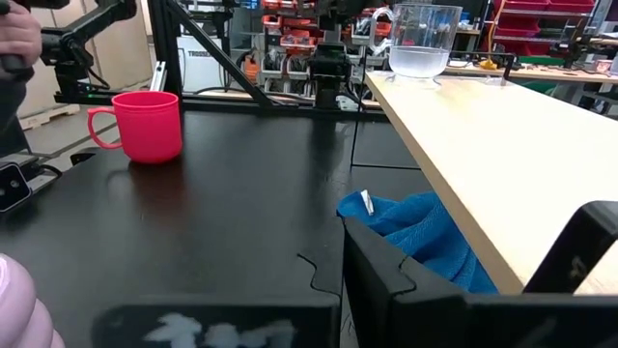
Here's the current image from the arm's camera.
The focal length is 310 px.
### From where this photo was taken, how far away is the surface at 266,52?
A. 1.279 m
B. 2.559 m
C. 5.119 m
B

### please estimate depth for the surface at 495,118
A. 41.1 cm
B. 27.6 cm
B

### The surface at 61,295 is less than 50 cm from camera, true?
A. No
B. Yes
B

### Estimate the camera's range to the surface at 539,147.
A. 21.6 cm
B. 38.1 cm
A

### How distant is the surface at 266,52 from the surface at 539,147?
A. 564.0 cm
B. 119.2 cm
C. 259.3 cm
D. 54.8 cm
C

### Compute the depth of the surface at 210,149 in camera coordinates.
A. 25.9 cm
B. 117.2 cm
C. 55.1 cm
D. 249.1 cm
C

